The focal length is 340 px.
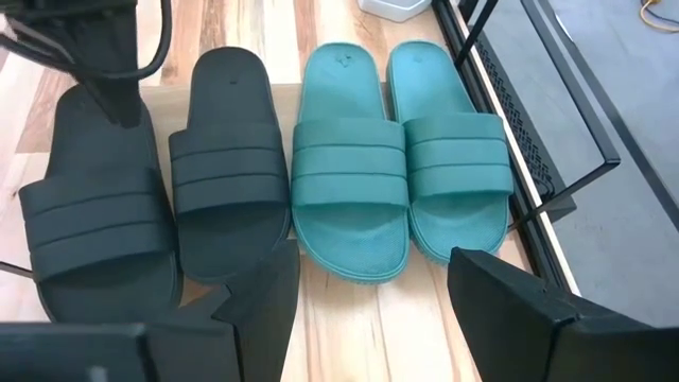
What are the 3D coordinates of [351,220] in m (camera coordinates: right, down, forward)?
(0.010, 0.024, 0.298)

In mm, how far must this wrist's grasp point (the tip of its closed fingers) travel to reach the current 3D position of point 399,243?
184

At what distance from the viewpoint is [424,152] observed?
0.299 m

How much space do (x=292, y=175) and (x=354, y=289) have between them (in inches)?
5.06

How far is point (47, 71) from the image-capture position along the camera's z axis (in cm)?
41.7

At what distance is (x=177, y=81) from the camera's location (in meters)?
0.430

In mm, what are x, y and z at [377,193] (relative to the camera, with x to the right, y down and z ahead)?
(30, 1, 280)

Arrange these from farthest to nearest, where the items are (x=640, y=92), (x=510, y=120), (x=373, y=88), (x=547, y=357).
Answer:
1. (x=640, y=92)
2. (x=510, y=120)
3. (x=373, y=88)
4. (x=547, y=357)

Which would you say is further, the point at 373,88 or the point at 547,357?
the point at 373,88

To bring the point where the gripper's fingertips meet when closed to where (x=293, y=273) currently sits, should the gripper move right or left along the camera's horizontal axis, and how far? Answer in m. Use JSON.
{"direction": "left", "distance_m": 0.023}

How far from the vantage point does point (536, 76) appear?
5.869 feet

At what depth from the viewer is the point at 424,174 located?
11.65 inches

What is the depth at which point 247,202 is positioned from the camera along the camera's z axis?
0.886 ft

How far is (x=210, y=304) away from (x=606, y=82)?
2.363 m

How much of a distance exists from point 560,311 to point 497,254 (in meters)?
0.337

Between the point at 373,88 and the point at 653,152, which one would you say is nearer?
the point at 373,88

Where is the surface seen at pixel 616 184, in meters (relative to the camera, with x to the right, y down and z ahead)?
(1.231, -0.037, 1.519)

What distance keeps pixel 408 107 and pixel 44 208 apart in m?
0.317

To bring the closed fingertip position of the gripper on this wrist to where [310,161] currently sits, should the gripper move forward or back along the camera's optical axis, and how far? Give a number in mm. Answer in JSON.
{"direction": "forward", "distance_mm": 180}

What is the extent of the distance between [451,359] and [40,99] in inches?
20.84

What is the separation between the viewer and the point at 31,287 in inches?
12.04

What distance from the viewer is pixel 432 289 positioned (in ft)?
1.139

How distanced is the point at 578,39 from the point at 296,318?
2398 mm

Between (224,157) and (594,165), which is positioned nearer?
(224,157)

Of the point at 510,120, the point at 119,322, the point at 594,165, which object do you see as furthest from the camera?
the point at 594,165

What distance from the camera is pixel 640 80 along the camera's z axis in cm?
186.7

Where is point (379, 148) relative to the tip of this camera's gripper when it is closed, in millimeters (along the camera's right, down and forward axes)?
(22, -55, 179)
